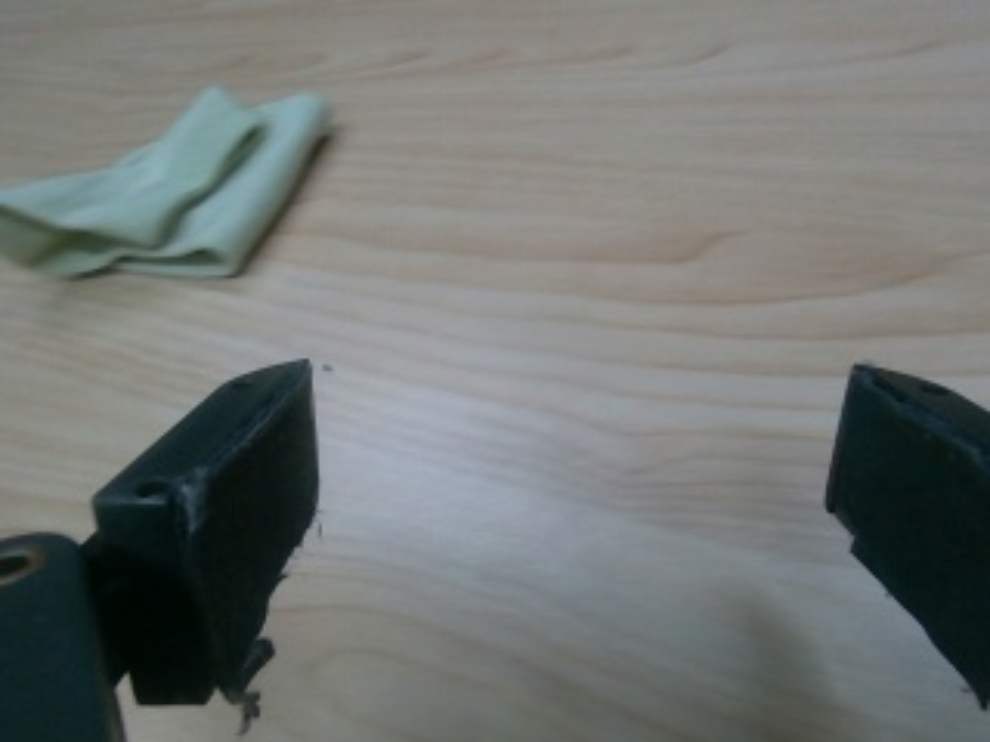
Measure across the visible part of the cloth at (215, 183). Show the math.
Actual size: about 10.5 cm
Edge pixels: (31, 267), (324, 134)
Apparent size = sqrt((324 - 31)^2 + (267 - 134)^2) = 322 px
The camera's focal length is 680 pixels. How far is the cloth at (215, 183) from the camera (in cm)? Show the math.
Depth = focal length * actual size / apparent size = 680 * 10.5 / 322 = 22.2 cm
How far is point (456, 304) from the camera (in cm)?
17.9
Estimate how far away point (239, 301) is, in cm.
19.8
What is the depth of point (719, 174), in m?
0.192
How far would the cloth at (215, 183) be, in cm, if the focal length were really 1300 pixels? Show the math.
Depth = focal length * actual size / apparent size = 1300 * 10.5 / 322 = 42.4 cm
